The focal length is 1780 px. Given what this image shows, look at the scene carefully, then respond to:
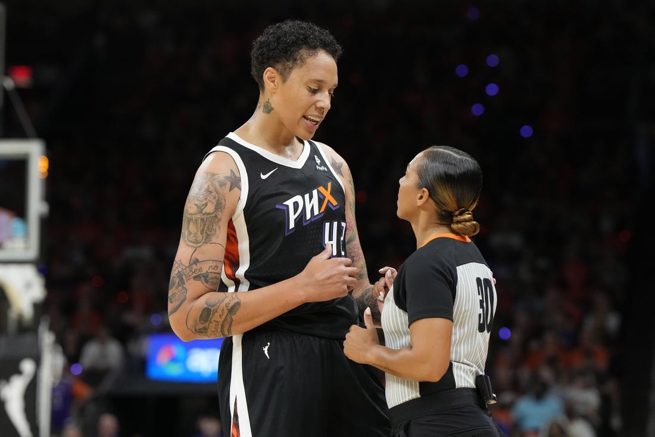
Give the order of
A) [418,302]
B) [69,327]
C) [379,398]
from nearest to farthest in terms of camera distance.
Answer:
[418,302] < [379,398] < [69,327]

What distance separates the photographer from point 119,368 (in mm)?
20969

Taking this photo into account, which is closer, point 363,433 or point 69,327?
point 363,433

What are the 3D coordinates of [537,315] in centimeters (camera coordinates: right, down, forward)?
(251, 116, 2125)

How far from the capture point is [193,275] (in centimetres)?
593

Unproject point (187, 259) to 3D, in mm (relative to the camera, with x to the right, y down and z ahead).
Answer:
(-468, 136, 5965)

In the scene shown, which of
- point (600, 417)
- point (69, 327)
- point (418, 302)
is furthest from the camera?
point (69, 327)

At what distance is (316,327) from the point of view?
6.27 meters

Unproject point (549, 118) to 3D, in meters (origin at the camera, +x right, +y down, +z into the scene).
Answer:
(3.33, -1.50, 26.72)

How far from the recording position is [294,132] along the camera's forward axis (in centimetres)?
633

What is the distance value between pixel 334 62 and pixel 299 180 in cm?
44

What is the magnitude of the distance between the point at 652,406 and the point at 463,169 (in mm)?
13285

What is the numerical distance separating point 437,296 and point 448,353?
0.18m

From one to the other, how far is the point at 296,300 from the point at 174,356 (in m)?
14.7

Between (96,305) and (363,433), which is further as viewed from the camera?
(96,305)

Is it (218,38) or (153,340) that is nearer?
(153,340)

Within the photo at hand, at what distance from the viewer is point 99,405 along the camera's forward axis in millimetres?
19547

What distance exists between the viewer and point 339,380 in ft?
20.6

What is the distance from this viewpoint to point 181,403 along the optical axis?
21.3m

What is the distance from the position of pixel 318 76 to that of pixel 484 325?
1.09m

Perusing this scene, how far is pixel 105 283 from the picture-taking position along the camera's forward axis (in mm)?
24609

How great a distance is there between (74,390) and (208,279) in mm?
14707

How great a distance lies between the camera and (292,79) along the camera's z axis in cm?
620
